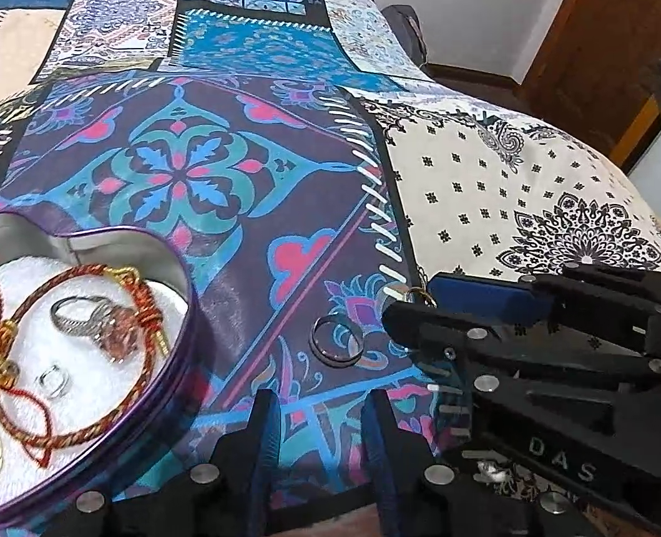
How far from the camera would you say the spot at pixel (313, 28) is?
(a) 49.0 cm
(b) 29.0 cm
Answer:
a
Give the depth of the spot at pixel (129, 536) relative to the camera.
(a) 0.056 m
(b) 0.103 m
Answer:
a
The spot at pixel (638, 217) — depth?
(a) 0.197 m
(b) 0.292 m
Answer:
a
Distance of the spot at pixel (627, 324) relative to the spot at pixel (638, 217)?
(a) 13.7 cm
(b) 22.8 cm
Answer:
a
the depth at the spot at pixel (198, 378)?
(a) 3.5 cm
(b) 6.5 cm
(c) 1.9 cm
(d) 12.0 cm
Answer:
d
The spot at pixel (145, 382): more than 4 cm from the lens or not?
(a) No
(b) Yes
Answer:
b
